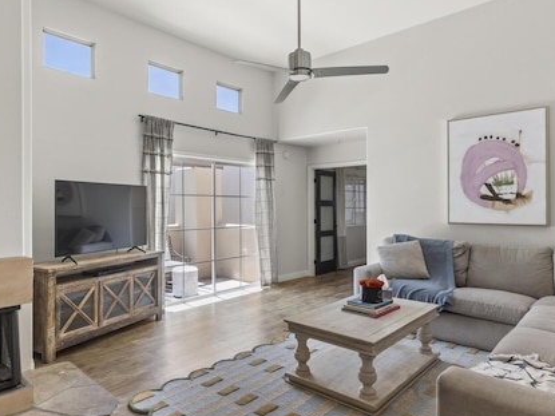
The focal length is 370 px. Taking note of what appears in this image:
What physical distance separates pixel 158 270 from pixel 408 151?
337cm

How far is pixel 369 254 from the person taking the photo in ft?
16.8

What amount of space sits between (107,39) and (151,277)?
8.88 ft

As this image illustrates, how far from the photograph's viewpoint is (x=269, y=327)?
394 centimetres

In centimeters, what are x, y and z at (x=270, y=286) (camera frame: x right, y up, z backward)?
(-13, -123, -579)

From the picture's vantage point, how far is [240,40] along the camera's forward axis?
15.9ft

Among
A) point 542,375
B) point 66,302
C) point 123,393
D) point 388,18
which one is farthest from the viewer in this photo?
point 388,18

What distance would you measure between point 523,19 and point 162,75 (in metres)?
4.04

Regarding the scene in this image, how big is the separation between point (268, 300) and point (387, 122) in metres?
2.83

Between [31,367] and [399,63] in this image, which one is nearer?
[31,367]

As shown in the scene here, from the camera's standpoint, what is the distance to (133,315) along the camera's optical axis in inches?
145

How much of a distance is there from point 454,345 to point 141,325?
3.08 m

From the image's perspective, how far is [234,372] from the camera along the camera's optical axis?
9.31 ft

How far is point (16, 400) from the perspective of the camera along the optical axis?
7.10 ft

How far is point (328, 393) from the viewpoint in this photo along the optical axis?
2.52m

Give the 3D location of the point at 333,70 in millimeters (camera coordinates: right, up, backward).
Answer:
(436, 1115, -3041)

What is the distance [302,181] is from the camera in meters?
6.71

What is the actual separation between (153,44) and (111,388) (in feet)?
12.6

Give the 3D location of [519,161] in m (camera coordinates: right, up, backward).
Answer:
(2.45, 0.48, -4.06)

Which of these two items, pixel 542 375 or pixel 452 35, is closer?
pixel 542 375

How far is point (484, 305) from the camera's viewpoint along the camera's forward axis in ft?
11.2

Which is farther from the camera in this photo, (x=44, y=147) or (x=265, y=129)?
(x=265, y=129)

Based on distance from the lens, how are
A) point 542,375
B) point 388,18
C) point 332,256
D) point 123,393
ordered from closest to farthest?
1. point 542,375
2. point 123,393
3. point 388,18
4. point 332,256
